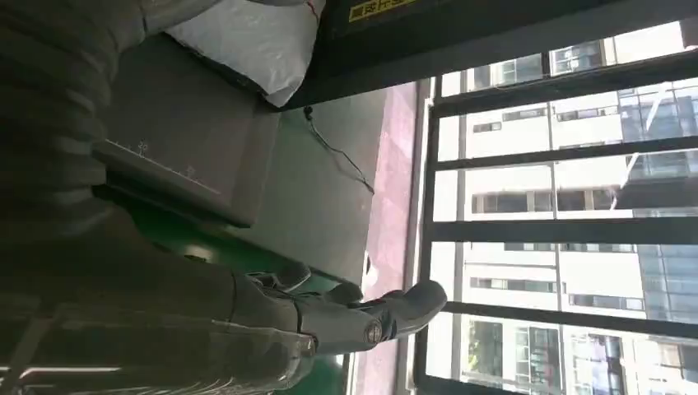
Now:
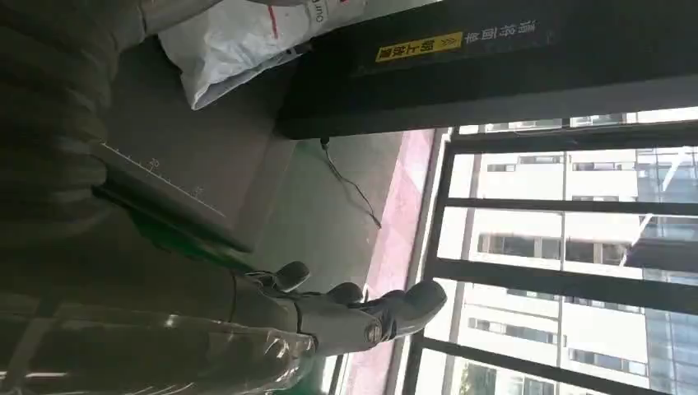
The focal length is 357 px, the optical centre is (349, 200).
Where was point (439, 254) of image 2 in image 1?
[435, 218]
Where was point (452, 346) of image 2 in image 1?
[457, 304]
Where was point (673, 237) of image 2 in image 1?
[660, 175]
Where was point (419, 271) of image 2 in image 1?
[417, 238]
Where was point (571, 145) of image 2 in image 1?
[554, 94]
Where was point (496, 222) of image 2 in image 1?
[487, 181]
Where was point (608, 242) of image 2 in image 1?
[598, 187]
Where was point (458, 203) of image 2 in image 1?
[448, 166]
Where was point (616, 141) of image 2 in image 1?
[597, 86]
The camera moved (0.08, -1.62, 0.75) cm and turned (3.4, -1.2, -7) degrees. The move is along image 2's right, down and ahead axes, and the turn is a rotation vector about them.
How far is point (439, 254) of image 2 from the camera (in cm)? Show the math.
In image 1: (435, 218)
Lens distortion: small
Corrected for the turn = (435, 218) rotated by (-3.4, 1.2, 7) degrees = (439, 250)
Shift in y = 250 - 254 = -4 px, too small to triangulate
Depth ≈ 227.1 cm
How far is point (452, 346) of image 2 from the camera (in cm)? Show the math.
In image 1: (457, 304)
Lens distortion: small
Corrected for the turn = (457, 304) rotated by (-3.4, 1.2, 7) degrees = (452, 341)
Shift in y = 341 - 346 = -5 px, too small to triangulate
Depth ≈ 205.7 cm
